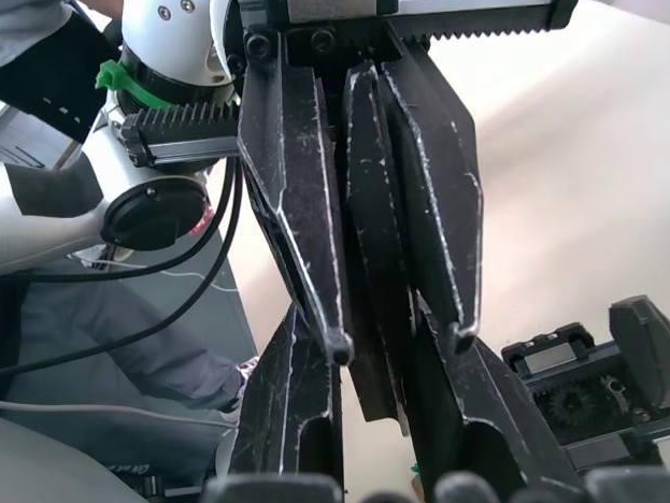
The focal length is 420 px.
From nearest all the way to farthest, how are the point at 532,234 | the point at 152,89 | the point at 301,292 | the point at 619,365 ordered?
the point at 301,292 → the point at 619,365 → the point at 152,89 → the point at 532,234

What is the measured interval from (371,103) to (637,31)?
1.152 feet

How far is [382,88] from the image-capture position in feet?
0.252

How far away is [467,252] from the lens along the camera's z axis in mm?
57

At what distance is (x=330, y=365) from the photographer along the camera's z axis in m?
0.067

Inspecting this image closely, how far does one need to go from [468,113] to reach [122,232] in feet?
0.744

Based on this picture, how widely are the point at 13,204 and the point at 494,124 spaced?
0.330 metres

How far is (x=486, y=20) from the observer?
9.4cm

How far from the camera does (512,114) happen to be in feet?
1.082

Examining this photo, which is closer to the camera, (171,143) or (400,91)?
(400,91)

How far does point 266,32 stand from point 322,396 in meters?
0.071

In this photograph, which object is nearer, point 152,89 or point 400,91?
point 400,91

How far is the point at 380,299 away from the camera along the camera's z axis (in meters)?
0.070

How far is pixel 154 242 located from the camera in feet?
0.867

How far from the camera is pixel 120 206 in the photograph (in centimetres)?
23.4

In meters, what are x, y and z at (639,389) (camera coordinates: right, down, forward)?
(0.112, 0.051, 0.152)

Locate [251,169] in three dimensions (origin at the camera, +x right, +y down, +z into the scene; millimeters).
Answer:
(-14, -13, 69)

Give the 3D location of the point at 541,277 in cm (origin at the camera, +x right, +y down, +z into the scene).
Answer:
(12.7, 1.6, 25.6)

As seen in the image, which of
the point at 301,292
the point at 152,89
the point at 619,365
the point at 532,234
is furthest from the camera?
the point at 532,234

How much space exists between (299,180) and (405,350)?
3.6 cm

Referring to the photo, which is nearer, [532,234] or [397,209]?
[397,209]

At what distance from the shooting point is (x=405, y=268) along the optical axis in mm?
67

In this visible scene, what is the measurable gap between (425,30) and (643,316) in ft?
0.352
